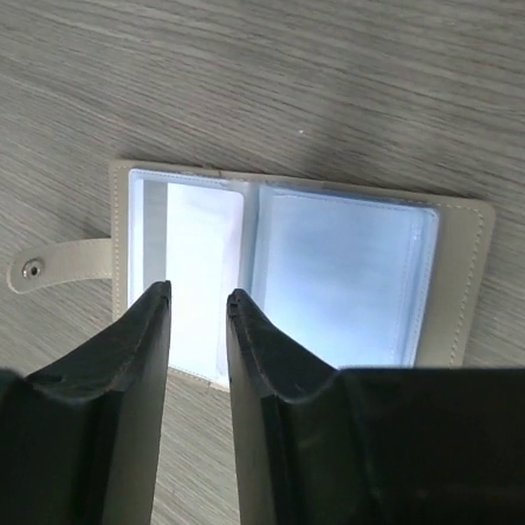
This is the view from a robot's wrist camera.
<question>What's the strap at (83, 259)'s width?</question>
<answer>1.9 centimeters</answer>
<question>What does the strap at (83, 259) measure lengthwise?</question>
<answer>4.9 centimeters</answer>
